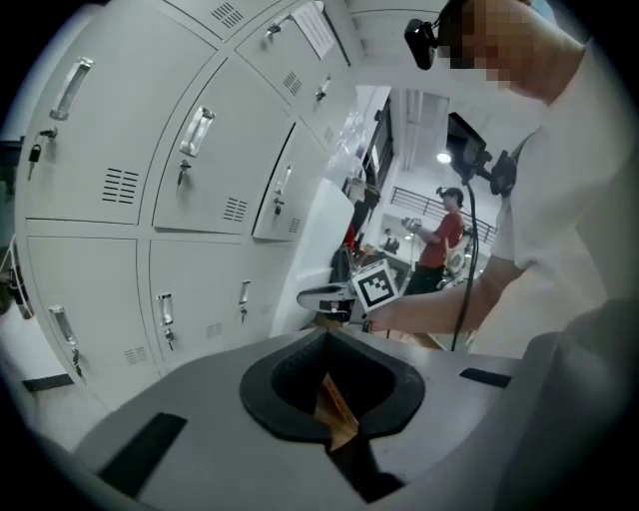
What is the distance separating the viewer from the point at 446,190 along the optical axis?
117.1cm

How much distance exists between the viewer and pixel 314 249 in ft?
2.72

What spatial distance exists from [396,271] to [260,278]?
1.35m

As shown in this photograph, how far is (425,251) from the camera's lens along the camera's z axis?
127.3 cm

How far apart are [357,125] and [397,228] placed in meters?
5.25

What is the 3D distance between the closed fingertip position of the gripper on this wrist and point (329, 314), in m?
0.22

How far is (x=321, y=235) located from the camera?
0.84m

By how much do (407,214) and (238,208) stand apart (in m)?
6.35

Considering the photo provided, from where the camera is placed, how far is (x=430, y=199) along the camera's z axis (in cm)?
503.9

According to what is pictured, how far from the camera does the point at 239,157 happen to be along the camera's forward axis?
0.33 meters

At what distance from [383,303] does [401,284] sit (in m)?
1.44

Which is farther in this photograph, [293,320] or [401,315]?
[293,320]

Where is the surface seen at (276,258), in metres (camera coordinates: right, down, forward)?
(-0.215, 0.017, 0.657)

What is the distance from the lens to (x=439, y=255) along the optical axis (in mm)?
1155

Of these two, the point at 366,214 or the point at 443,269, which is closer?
the point at 443,269

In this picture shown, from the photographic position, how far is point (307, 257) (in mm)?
800

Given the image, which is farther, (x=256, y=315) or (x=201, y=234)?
(x=256, y=315)

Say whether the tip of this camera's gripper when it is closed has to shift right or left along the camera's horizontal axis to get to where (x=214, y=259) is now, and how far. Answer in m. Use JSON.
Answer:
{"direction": "left", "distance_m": 0.335}

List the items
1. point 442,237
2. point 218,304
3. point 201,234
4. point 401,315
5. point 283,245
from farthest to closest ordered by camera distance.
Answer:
point 442,237, point 283,245, point 218,304, point 201,234, point 401,315

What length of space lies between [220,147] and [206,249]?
0.27 metres

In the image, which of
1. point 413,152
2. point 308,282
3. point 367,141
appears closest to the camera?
point 308,282

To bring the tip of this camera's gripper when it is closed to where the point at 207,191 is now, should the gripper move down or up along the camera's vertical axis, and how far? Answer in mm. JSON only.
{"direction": "up", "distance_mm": 210}

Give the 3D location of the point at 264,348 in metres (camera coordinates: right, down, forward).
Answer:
(-0.033, 0.052, 0.073)

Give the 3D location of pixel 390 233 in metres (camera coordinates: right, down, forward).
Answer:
(2.574, -0.857, 5.544)

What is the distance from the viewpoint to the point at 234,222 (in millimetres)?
406

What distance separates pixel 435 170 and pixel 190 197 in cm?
722.1

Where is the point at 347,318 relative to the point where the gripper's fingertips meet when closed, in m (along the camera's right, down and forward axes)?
(0.039, 0.072, 0.173)
